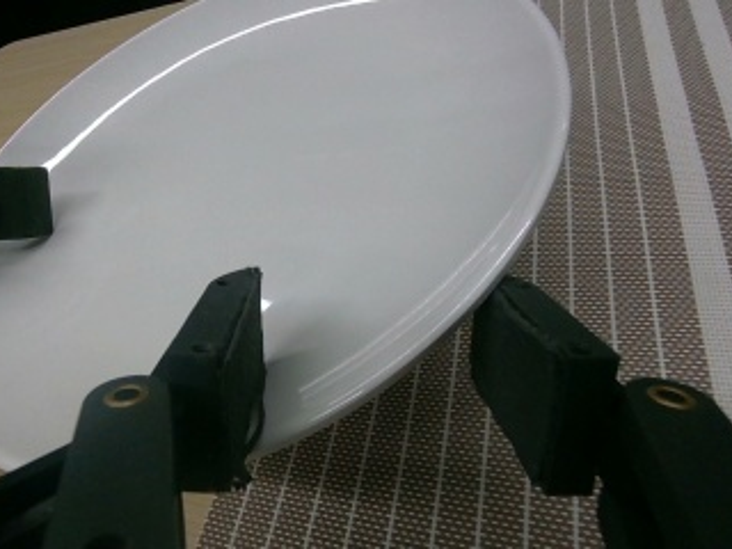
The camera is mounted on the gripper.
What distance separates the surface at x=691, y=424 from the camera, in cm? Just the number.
6
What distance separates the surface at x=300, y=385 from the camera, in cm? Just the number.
9
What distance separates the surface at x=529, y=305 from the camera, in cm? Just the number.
8
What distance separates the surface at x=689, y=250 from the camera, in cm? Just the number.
19
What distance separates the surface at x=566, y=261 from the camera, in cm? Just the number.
20
